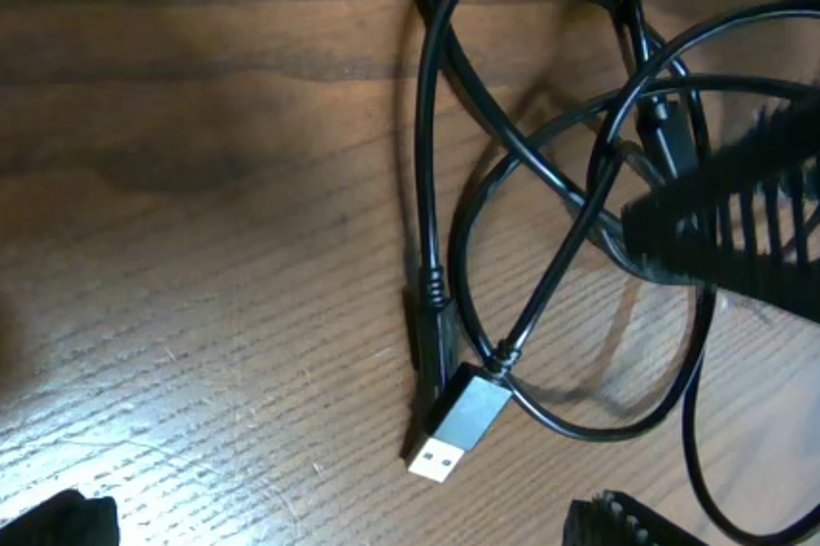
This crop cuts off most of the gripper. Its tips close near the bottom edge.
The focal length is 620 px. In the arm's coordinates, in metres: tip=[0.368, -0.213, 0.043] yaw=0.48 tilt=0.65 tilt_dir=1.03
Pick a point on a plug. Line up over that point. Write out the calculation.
Plug: pixel (476, 399)
Spot straight below the gripper: (212, 430)
Error right in the image: about 0.068 m
Error up in the image: about 0.001 m
Image right, in the arm's axes = (cos(yaw), sin(yaw)) = (cos(0.48), sin(0.48)) = (0.887, 0.462)
Image up, in the arm's axes = (-sin(yaw), cos(yaw)) = (-0.462, 0.887)
Move = error right * image right + error up * image up = 0.068 * (0.887, 0.462) + 0.001 * (-0.462, 0.887) = (0.060, 0.032) m
Goal = tip + move = (0.368, -0.213) + (0.060, 0.032) = (0.428, -0.181) m
Length of the move = sqrt(0.060^2 + 0.032^2) = 0.068 m
Lined up to begin with (within 0.02 m)? 0.068 >= 0.02, so no
